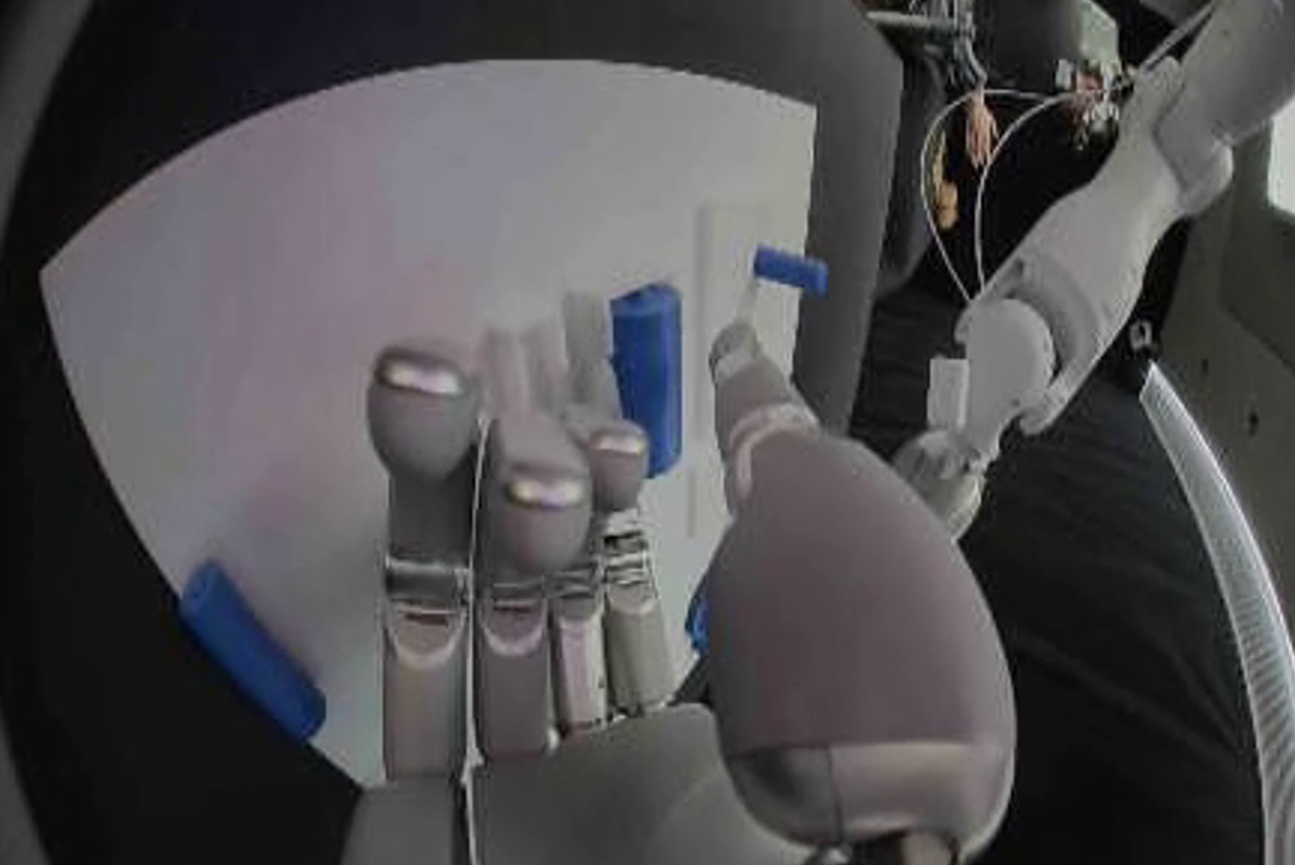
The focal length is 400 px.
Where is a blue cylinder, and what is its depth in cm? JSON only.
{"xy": [647, 360], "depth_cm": 15.1}
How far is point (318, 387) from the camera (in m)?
0.079
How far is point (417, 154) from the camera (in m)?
0.080
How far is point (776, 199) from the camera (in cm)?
23.5
